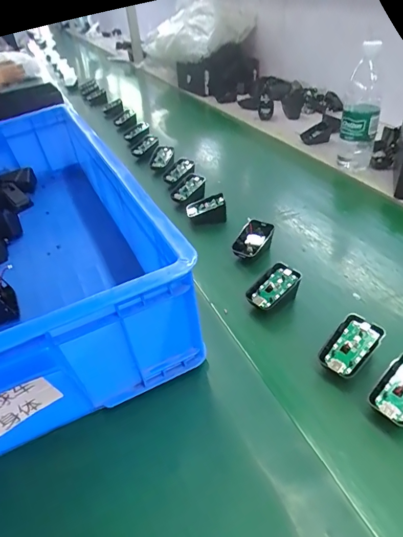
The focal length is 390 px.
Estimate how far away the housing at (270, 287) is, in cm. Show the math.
Opposite edges: (295, 269), (257, 308)
True size ≈ 7.1 cm
Size in the image = √((295 - 257)² + (308 - 269)²) = 54 px
Distance from the camera = focal length × true size / size in the image = 390 × 7.1 / 54 = 51.3 cm
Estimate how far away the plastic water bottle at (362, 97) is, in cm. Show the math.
Opposite edges: (371, 41), (353, 171)
True size ≈ 25.1 cm
Size in the image = √((371 - 353)² + (171 - 41)²) = 131 px
Distance from the camera = focal length × true size / size in the image = 390 × 25.1 / 131 = 74.7 cm
